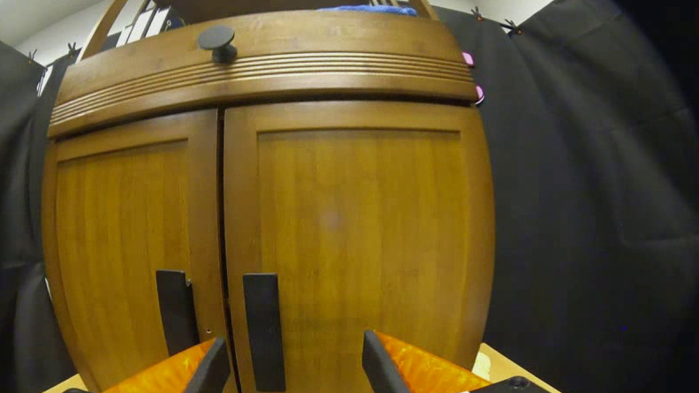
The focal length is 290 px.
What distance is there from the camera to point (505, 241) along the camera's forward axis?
2.701 feet

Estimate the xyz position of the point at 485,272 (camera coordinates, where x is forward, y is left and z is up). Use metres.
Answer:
(0.289, -0.161, -0.092)

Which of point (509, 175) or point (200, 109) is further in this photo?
point (509, 175)

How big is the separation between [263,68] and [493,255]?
0.348 meters

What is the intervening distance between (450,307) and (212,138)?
1.101 ft

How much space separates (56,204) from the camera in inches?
8.80

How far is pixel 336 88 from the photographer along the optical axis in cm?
28.1

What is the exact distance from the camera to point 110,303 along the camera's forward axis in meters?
0.234

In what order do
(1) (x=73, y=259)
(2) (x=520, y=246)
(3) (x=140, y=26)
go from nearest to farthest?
1. (1) (x=73, y=259)
2. (3) (x=140, y=26)
3. (2) (x=520, y=246)

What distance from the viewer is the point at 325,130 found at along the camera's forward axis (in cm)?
28.2

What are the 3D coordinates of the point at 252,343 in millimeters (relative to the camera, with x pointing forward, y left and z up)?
(235, 91, -168)

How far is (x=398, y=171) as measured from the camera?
11.32 inches

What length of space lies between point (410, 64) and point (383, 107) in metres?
0.082

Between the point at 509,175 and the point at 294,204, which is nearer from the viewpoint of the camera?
the point at 294,204

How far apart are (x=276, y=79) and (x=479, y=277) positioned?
33.1cm

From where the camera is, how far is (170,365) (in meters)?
0.087

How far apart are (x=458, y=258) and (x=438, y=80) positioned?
0.227 meters

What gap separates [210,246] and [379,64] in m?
0.297

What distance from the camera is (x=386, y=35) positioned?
1.017ft

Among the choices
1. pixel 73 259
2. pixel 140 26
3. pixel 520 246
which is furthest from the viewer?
pixel 520 246

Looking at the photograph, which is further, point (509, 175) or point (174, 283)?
point (509, 175)

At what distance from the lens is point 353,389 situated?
0.267 metres

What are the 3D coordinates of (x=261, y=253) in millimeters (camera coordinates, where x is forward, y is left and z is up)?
(264, 86, -63)
